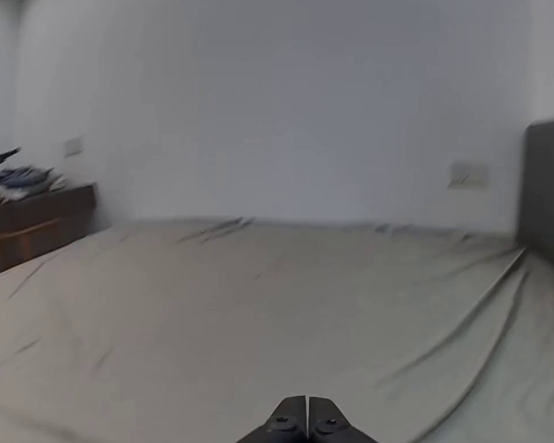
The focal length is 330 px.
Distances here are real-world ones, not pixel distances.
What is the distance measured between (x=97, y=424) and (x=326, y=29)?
59.94 inches

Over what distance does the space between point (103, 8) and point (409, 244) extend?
209.7 cm

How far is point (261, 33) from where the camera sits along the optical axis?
53.60 inches

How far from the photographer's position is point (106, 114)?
5.522ft

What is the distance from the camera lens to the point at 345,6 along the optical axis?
1.23 m

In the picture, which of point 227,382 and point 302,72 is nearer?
point 227,382

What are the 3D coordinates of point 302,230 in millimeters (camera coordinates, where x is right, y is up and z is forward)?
(105, -37, 1332)

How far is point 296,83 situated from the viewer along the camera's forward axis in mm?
1372

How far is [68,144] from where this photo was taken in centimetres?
181.1

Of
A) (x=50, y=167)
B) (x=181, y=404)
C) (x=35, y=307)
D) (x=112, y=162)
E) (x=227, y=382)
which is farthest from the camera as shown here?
(x=50, y=167)

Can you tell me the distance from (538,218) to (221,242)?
121.4 centimetres

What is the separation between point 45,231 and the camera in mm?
1538

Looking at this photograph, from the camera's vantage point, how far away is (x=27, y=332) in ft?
1.94

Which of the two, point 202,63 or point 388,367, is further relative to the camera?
point 202,63

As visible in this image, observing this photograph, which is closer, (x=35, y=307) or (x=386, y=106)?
(x=35, y=307)

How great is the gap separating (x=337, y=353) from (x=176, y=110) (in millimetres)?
1440

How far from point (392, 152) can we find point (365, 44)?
49.2 cm

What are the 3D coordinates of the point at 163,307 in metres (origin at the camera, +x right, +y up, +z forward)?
(-0.265, -0.192, 0.710)

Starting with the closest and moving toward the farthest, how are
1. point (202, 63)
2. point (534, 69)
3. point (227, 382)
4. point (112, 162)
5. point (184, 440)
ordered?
point (184, 440)
point (227, 382)
point (534, 69)
point (202, 63)
point (112, 162)

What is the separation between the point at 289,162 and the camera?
4.773 feet

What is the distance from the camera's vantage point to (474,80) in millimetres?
1142

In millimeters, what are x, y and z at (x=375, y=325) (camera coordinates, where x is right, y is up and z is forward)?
(190, -200, 592)

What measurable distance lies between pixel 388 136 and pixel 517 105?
0.60 metres
